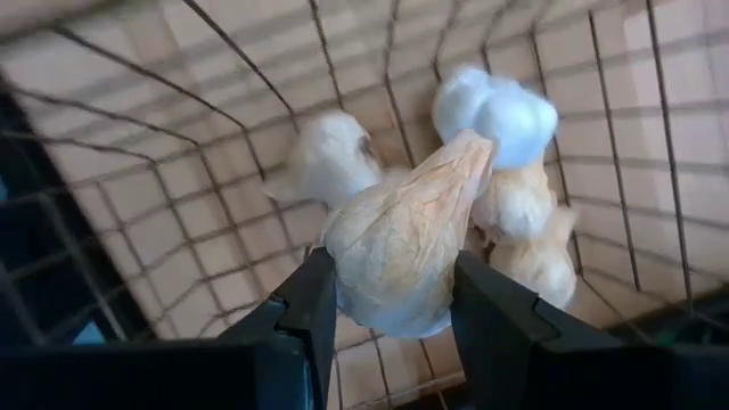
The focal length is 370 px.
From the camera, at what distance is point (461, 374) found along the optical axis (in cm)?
24.1

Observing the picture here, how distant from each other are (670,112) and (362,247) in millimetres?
218

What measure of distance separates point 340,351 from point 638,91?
224mm

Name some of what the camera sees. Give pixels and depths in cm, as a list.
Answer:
- garlic bulb (398,246): 9.1 cm

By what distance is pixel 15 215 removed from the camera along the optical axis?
0.20 meters

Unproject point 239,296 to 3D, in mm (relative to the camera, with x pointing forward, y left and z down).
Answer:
(223, 76, 55)

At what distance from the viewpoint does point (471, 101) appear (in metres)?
0.17

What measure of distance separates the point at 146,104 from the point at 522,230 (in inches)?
8.07

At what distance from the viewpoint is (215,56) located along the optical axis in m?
0.19

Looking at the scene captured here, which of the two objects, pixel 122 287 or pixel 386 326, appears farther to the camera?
pixel 122 287

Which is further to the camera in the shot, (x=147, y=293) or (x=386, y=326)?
(x=147, y=293)

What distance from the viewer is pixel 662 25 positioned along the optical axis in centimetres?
19.7

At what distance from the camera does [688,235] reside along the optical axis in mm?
225

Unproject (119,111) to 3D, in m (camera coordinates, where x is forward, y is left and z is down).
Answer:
(0.196, 0.132, -0.051)

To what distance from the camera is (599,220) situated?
0.22 meters

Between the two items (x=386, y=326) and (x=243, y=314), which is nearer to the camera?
(x=386, y=326)

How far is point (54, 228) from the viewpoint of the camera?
202 mm

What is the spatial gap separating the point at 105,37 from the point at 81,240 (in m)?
0.11
